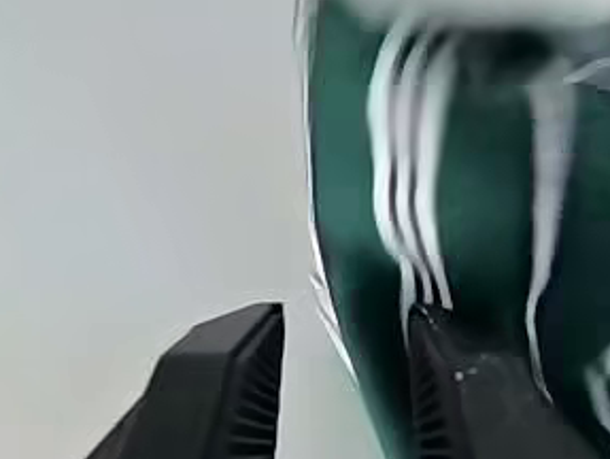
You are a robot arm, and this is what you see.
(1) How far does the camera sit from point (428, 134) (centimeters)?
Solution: About 8.9 centimeters from the camera.
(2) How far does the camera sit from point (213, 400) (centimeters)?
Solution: About 6.8 centimeters from the camera.
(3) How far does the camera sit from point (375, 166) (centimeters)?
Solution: About 9.2 centimeters from the camera.
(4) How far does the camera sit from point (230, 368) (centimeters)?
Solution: About 7.2 centimeters from the camera.
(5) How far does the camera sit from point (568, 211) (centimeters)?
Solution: About 9.2 centimeters from the camera.
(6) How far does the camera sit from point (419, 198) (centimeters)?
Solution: About 8.9 centimeters from the camera.
